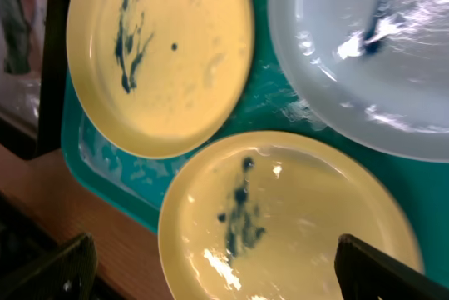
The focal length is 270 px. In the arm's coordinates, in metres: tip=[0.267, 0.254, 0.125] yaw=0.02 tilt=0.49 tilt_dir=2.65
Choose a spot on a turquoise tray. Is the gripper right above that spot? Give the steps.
Turquoise tray: at (436, 190)
Spot straight below the gripper: (282, 167)
Offset right in the image ≈ 0.095 m
Offset up in the image ≈ -0.005 m
Image right, in the arm's axes = (cos(yaw), sin(yaw)) = (cos(0.02), sin(0.02)) = (1.000, 0.020)
Image up, in the arm's axes = (-sin(yaw), cos(yaw)) = (-0.020, 1.000)
Move = offset right × image right + offset up × image up = 0.095 × (1.000, 0.020) + (-0.005) × (-0.020, 1.000) = (0.095, -0.003) m
New position = tip + move = (0.267, 0.254) + (0.095, -0.003) = (0.362, 0.251) m
Distance to move = √(0.095² + (-0.003)²) = 0.095 m
Lined up (within 0.02 m)? 0.095 ≥ 0.02, so no
